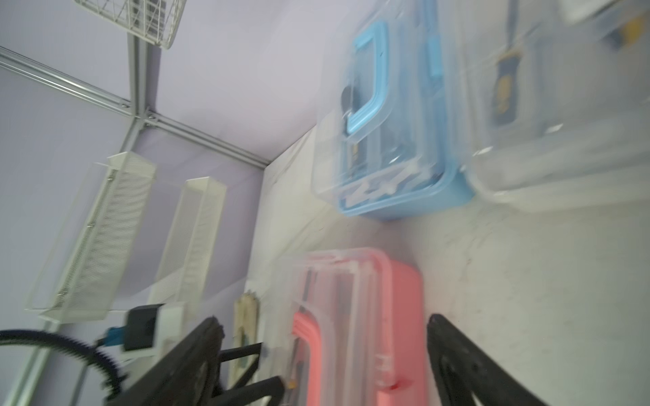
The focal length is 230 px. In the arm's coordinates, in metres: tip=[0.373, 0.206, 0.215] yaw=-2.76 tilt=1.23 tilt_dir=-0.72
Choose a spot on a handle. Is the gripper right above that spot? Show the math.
Handle: pixel (375, 34)
Where the gripper would land: (501, 338)
Error right in the image ≈ 0.014 m, after correcting for the viewing angle (in raw pixels, the point is left of the landing spot)
Error up in the image ≈ 0.287 m
Image right, in the arm's axes = (cos(yaw), sin(yaw)) = (cos(-2.76), sin(-2.76)) = (-0.928, -0.372)
Image up, in the arm's axes = (-sin(yaw), cos(yaw)) = (0.372, -0.928)
Move = error right * image right + error up * image up = 0.014 * (-0.928, -0.372) + 0.287 * (0.372, -0.928) = (0.094, -0.272) m
Goal = tip + move = (0.373, 0.206) + (0.094, -0.272) = (0.467, -0.066) m
Length of the move = sqrt(0.094^2 + (-0.272)^2) = 0.288 m
Lined up (within 0.02 m)? 0.288 >= 0.02, so no
